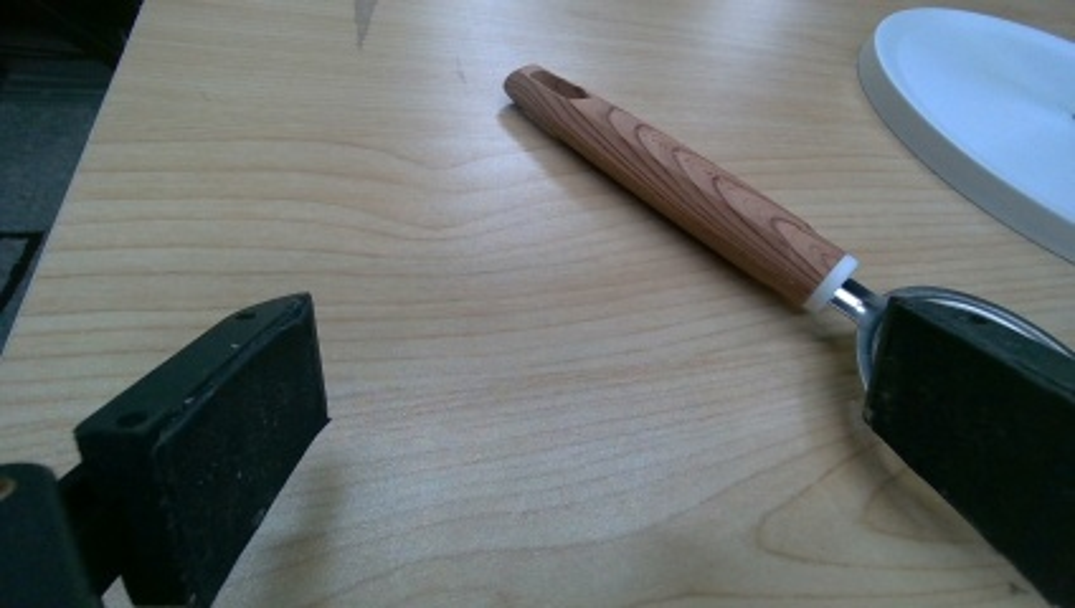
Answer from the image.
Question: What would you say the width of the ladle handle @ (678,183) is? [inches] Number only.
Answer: 0.8

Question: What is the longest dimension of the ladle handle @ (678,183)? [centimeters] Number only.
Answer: 11.8

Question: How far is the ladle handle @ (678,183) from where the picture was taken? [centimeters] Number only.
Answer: 15.7

